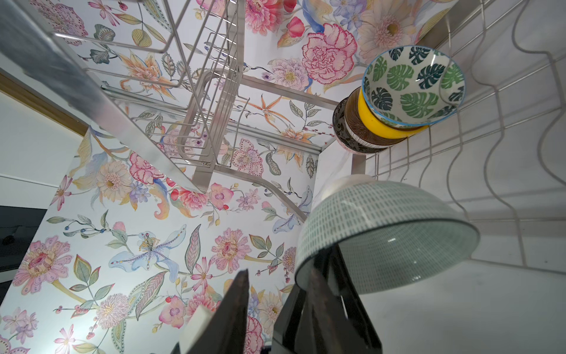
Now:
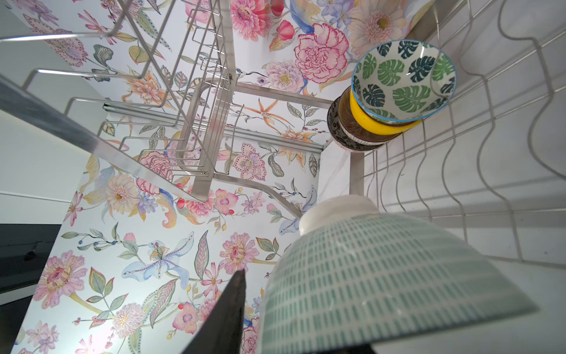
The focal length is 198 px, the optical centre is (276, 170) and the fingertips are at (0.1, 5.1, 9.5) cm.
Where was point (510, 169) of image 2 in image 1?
[518, 178]
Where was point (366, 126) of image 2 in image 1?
[372, 128]
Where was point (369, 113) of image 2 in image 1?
[378, 115]
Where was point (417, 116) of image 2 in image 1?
[426, 122]
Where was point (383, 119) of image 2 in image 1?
[391, 122]
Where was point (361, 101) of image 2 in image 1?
[370, 102]
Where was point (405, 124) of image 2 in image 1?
[413, 128]
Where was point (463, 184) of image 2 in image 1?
[469, 191]
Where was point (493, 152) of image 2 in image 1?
[500, 161]
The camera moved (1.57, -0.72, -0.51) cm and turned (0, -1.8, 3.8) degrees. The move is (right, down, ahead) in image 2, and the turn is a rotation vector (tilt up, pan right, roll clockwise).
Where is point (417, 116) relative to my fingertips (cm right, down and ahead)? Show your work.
Same point in image 1: (426, 122)
Lens distortion: small
Without the rotation = (426, 122) rotated by (0, 1.8, -3.8) degrees = (432, 111)
Parallax in x = 432 - 417 = 15 px
Pixels from centre = 432 - 276 = 156 px
Depth = (focal length * move right - pixels from centre * move ahead) / parallax = (198 * 1.57 - 156 * (-0.51)) / 15 = (310.86 - (-79.56)) / 15 = 390.42 / 15 = 26.0 cm
Right of the camera: about 18.6 cm
Down from the camera: about -6.6 cm
Offset = (right, down, depth) - fingertips = (18.6, -6.6, 26.0) - (0.1, 5.1, 9.5) = (18.5, -11.7, 16.5) cm
Between the fingers? no
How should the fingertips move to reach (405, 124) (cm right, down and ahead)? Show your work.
Same point in image 1: (413, 128)
Lens distortion: small
Without the rotation = (413, 128) rotated by (0, 1.8, -3.8) degrees = (419, 118)
Parallax in x = 419 - 405 = 14 px
Pixels from centre = 419 - 276 = 143 px
Depth = (focal length * move right - pixels from centre * move ahead) / parallax = (198 * 1.57 - 143 * (-0.51)) / 14 = (310.86 - (-72.93)) / 14 = 383.79 / 14 = 27.4 cm
Right of the camera: about 17.9 cm
Down from the camera: about -6.0 cm
Offset = (right, down, depth) - fingertips = (17.9, -6.0, 27.4) - (0.1, 5.1, 9.5) = (17.8, -11.1, 17.9) cm
Between the fingers? no
